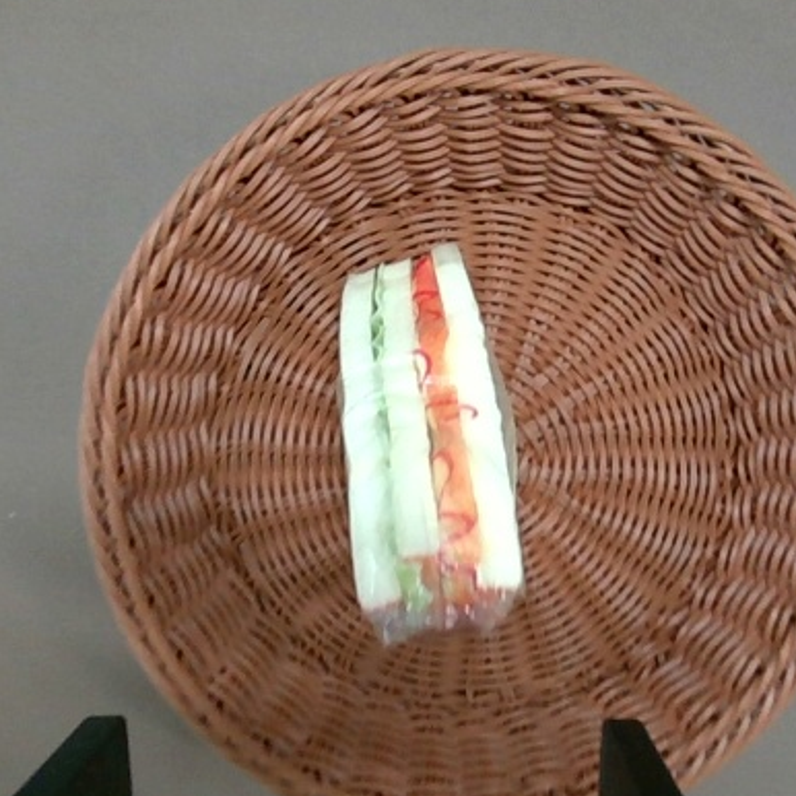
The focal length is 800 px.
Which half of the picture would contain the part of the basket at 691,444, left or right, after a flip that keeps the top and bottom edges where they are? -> Left.
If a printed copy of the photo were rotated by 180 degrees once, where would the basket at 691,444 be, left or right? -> Left.
